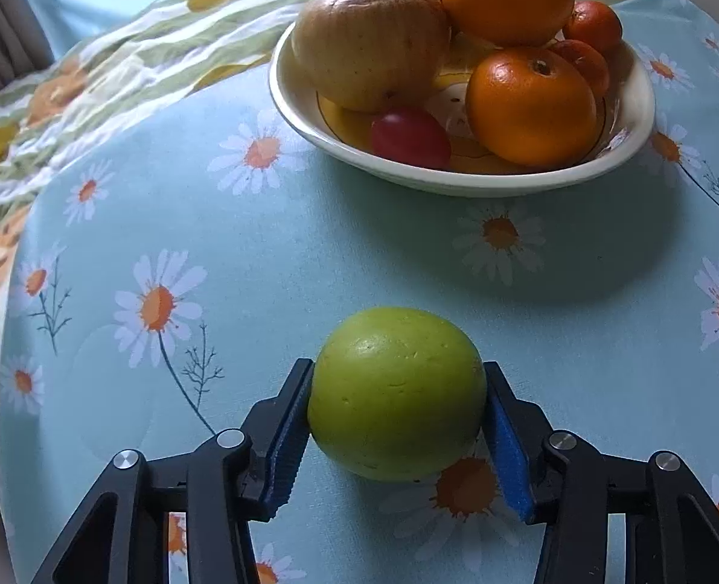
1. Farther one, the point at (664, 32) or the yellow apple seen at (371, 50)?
point at (664, 32)
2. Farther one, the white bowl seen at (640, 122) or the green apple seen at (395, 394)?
white bowl
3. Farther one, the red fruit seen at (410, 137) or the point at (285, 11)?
point at (285, 11)
